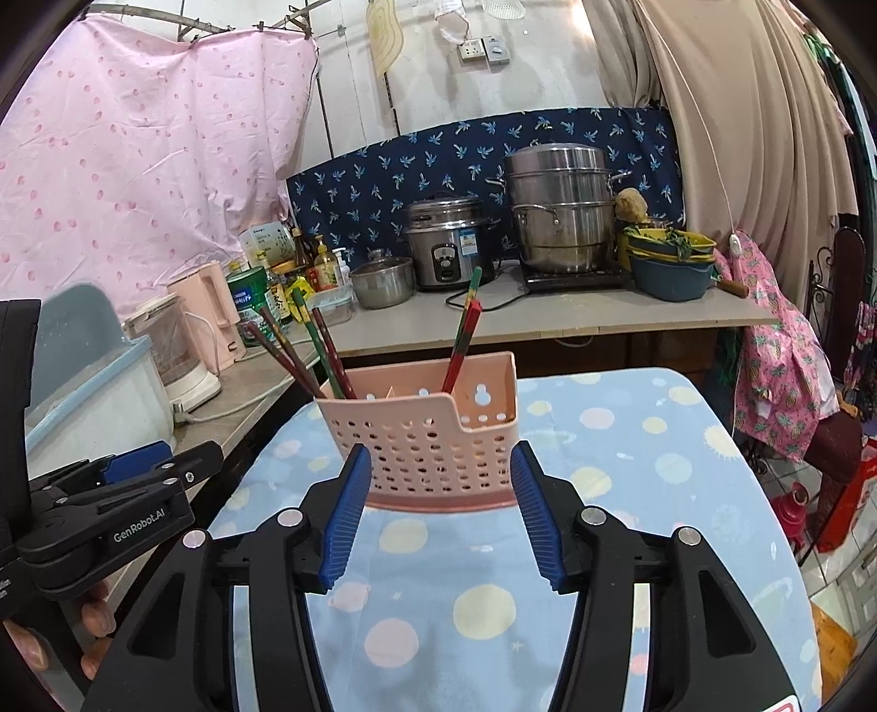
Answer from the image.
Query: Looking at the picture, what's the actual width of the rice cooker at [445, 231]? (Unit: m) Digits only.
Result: 0.211
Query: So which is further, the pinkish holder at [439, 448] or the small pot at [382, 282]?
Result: small pot
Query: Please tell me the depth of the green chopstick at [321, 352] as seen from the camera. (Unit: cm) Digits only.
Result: 33.9
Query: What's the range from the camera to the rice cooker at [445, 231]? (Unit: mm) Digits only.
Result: 857
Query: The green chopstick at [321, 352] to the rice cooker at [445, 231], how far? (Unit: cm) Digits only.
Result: 64.0
